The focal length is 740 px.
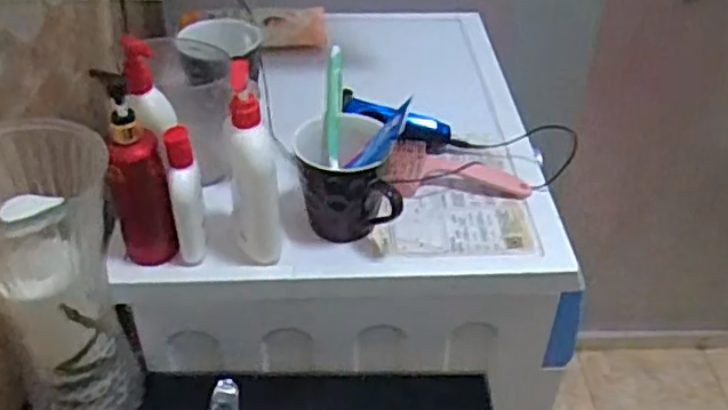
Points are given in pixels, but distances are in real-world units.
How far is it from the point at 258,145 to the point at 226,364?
253mm

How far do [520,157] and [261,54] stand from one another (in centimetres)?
35.3

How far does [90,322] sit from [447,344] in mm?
360

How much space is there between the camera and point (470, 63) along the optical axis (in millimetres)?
1139

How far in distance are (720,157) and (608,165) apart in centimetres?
27.6

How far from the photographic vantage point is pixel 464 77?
3.739ft

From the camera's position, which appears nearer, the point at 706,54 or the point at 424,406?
the point at 424,406

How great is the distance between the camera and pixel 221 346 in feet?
2.479

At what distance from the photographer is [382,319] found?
0.756m

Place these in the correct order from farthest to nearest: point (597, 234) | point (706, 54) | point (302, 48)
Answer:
point (597, 234)
point (706, 54)
point (302, 48)

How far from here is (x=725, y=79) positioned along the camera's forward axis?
1.460m

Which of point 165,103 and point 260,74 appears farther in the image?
point 260,74

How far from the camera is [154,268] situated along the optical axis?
71.3cm

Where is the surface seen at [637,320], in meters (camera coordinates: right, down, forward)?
(0.615, 0.260, 1.659)

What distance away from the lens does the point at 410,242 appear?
75.1cm

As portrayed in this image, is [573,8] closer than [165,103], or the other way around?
[165,103]

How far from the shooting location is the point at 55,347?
62.7 cm

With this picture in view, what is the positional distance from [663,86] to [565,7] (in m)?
0.365

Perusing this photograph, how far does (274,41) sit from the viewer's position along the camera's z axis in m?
1.013

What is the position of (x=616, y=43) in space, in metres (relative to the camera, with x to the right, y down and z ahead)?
(0.461, -0.294, 1.345)

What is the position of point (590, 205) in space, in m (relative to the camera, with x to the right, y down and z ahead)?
(0.475, 0.000, 1.546)

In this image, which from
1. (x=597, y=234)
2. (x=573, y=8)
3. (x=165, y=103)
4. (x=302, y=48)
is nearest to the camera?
(x=165, y=103)

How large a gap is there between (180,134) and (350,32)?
49.1 centimetres
